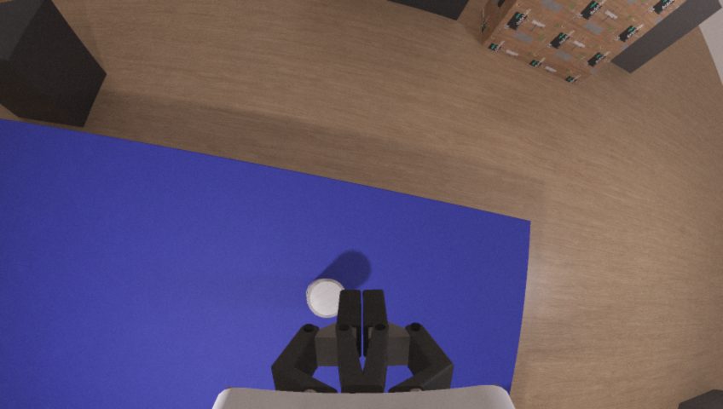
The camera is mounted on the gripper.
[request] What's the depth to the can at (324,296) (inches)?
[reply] Around 17.5in.
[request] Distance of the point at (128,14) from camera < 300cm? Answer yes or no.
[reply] Yes.
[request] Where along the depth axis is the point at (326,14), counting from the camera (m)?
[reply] Around 1.565m.
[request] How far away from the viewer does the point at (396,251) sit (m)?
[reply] Around 0.611m.
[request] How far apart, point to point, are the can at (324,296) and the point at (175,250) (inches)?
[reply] Around 11.7in.
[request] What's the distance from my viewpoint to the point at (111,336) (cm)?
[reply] Around 48.7cm.
